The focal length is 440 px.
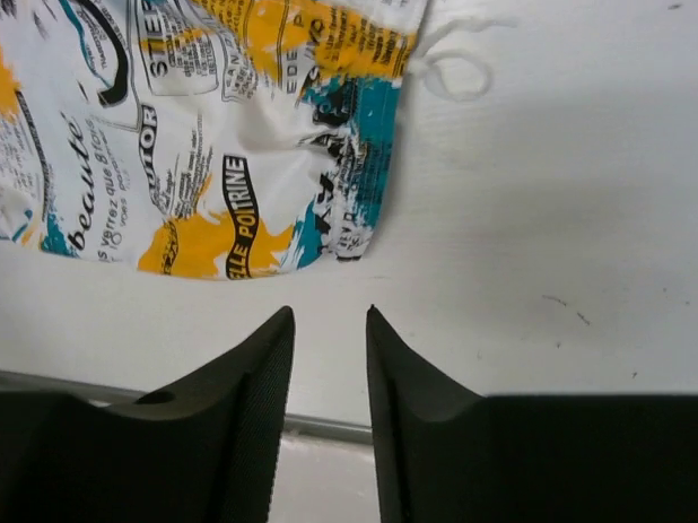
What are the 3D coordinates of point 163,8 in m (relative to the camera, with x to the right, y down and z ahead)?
(-0.110, -0.150, 0.260)

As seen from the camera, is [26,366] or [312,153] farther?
[26,366]

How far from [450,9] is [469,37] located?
0.054 ft

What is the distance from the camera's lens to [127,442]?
0.136 ft

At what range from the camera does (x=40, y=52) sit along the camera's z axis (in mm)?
302

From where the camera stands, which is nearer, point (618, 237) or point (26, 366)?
point (618, 237)

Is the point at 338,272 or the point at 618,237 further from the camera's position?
the point at 338,272

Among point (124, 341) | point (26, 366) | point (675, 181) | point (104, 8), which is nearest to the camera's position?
point (675, 181)

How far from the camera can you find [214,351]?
1.354ft

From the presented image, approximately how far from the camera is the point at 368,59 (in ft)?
0.778

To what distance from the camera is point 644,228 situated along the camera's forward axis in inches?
9.50

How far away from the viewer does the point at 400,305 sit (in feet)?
1.045

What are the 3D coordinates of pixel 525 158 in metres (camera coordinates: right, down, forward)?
(0.097, -0.056, 0.242)

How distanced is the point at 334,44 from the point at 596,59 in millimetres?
131

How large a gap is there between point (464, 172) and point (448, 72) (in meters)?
0.055

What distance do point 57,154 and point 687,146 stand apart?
1.369 feet

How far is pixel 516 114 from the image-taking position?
0.762ft

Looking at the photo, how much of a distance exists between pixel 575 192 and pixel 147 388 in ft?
1.497

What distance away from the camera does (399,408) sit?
0.069m

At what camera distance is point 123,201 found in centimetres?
34.2

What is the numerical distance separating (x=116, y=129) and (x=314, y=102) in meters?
0.156

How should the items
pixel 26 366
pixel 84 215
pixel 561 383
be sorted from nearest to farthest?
pixel 561 383
pixel 84 215
pixel 26 366

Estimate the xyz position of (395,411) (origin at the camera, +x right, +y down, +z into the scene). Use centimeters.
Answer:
(0.7, 2.2, 6.4)
